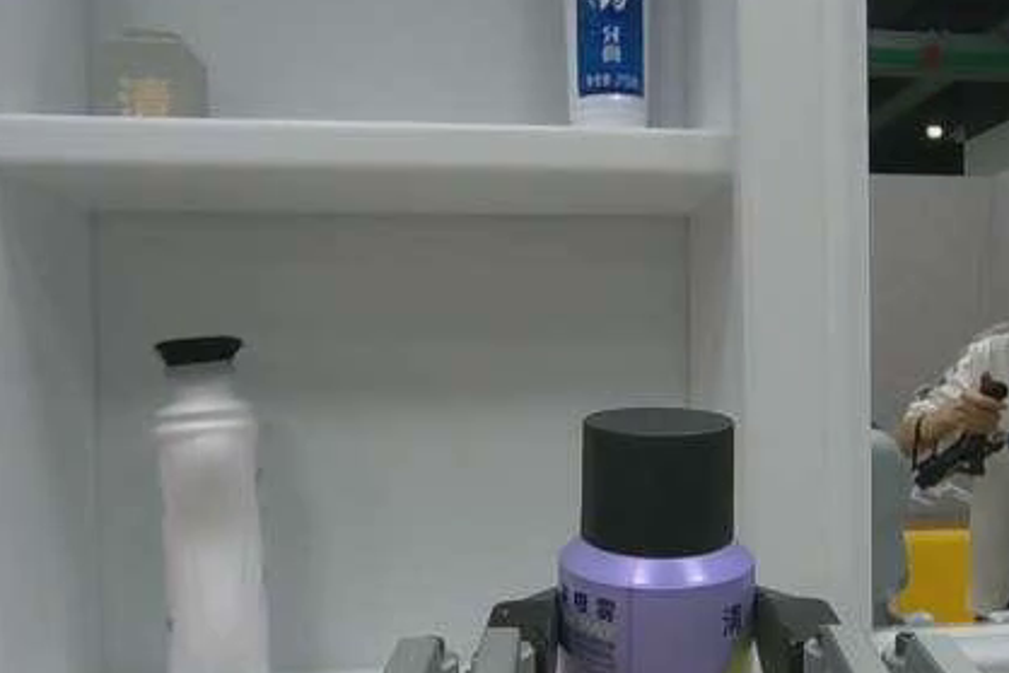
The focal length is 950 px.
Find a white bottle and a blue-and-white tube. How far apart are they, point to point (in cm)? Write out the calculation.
White bottle: at (206, 428), depth ≈ 35.6 cm
Blue-and-white tube: at (619, 47), depth ≈ 39.2 cm
Offset in the image plane ≈ 22.2 cm
Depth offset = 39.2 - 35.6 = 3.6 cm
Straight-line distance = √(offset in the image plane² + depth offset²) = √(22.2² + 3.6²) = 22.5 cm
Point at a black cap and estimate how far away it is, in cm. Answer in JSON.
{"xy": [657, 498], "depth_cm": 20.3}
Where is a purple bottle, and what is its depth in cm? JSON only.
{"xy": [657, 582], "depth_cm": 20.0}
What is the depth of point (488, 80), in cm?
43.5
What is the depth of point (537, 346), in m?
0.44
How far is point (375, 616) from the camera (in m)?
0.44
